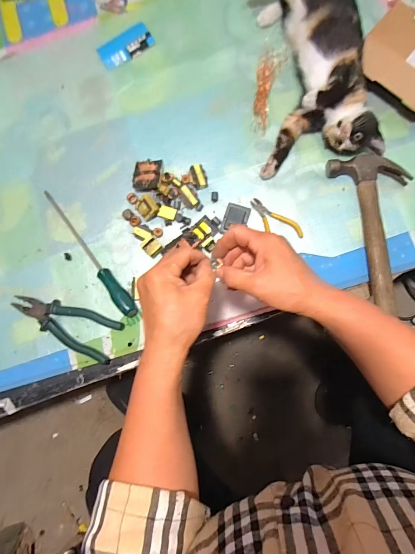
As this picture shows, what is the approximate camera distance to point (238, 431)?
76.2cm

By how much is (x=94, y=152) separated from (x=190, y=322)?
0.439 metres

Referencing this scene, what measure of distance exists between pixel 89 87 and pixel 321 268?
0.555 m

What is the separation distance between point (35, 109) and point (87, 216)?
244 mm

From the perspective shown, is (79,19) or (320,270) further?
(79,19)

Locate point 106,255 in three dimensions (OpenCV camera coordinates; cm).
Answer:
(-18.2, -3.9, 55.2)

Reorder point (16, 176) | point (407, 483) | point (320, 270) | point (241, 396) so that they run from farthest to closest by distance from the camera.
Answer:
point (241, 396) → point (16, 176) → point (320, 270) → point (407, 483)

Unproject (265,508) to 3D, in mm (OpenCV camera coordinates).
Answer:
(50, 200, 264)

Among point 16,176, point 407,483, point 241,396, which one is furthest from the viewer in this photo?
point 241,396

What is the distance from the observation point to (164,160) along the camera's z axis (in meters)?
0.564

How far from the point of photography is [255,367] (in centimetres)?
78.0

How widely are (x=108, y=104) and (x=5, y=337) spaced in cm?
46.9

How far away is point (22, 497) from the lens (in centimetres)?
77.2

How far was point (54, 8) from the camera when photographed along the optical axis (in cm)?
63.2

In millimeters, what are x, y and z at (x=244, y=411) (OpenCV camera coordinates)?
(93, 338, 768)

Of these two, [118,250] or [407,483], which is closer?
[407,483]

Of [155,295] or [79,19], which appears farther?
[79,19]

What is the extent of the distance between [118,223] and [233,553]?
48.2 cm

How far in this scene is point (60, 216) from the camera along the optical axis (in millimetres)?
568

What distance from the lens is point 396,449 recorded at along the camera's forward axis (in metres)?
0.361

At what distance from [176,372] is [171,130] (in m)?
0.464

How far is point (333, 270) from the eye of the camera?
509 mm

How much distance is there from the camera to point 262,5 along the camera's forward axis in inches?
22.70
